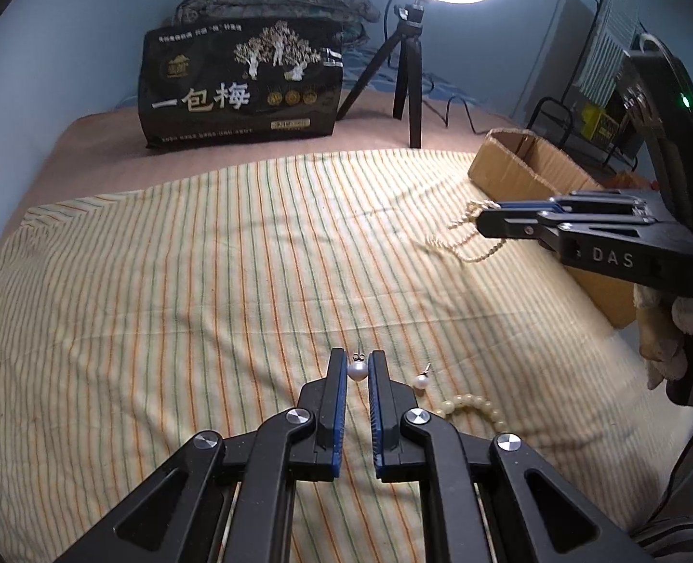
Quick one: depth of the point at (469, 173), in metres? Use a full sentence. The estimated depth of the point at (469, 173) from the camera is 0.308 m.
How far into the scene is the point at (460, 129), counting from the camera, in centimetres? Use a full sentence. From the lens, the point at (460, 129) is about 44.2 cm away.
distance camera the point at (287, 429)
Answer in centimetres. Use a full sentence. The point at (287, 429) sits 6.9 cm from the camera.
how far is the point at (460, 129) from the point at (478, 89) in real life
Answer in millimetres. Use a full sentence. The distance separating the point at (478, 89) and the point at (460, 129) is roughly 1651 mm.
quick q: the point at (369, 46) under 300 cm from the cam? yes
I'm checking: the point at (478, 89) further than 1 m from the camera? yes
